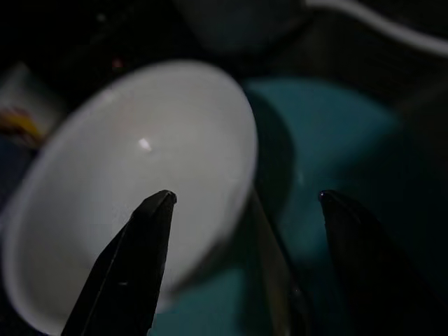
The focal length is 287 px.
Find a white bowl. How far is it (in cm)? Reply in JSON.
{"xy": [134, 182], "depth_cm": 18.8}
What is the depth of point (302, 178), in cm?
14.9
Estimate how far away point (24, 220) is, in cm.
15.7
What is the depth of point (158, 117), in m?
0.18
